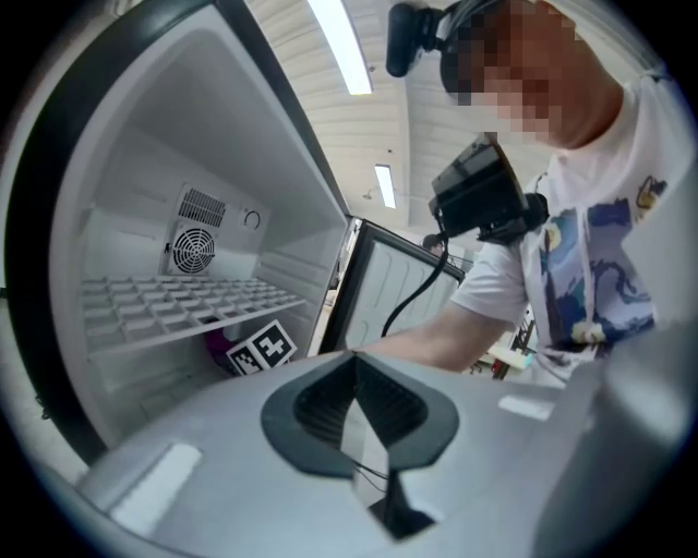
Question: is the cube near (261,349) closer than 130 mm to the camera
(Y/N)
Answer: N.

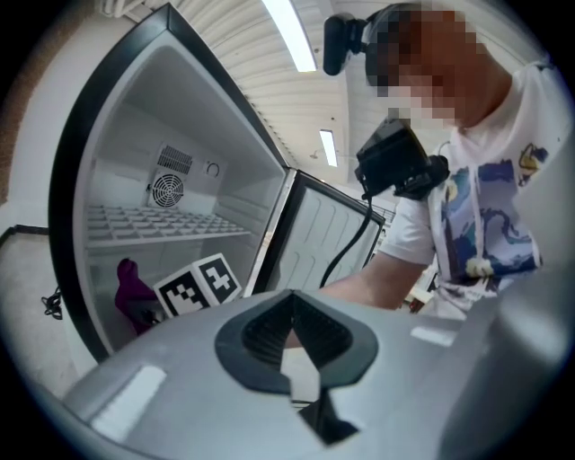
Question: is the point at (366,119) closer than 3000 mm to the camera
(Y/N)
Answer: Y.

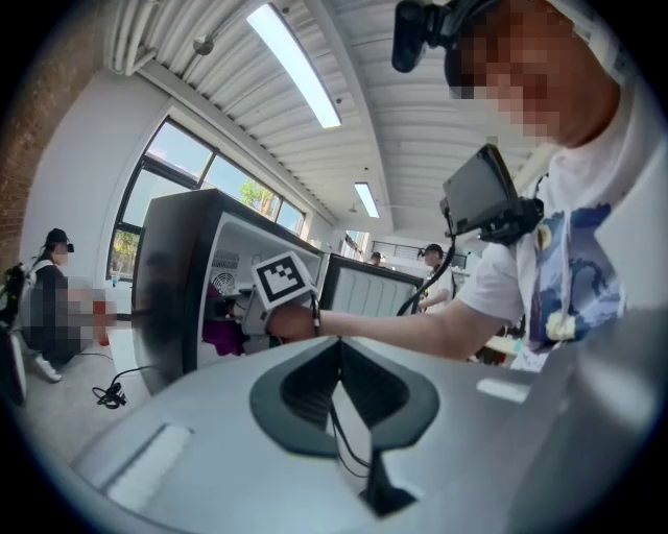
Question: is the point at (276,302) closer than 290 mm to the camera
(Y/N)
Answer: Y.

